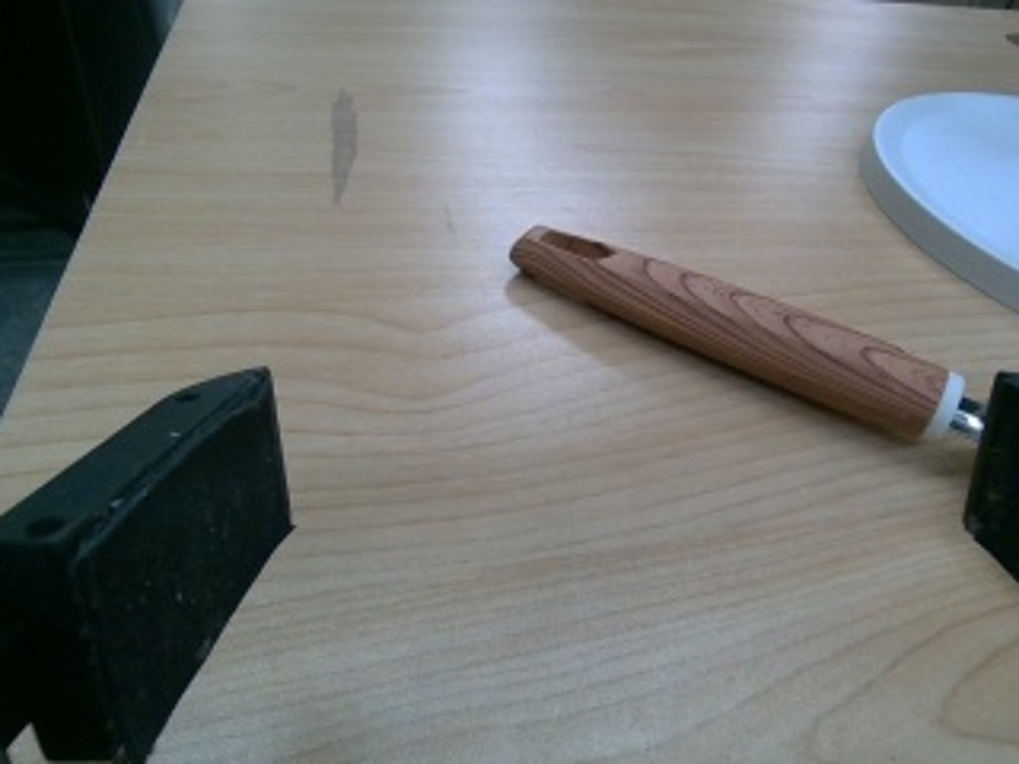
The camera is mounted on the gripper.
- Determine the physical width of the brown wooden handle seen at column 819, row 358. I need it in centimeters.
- 1.9 centimeters
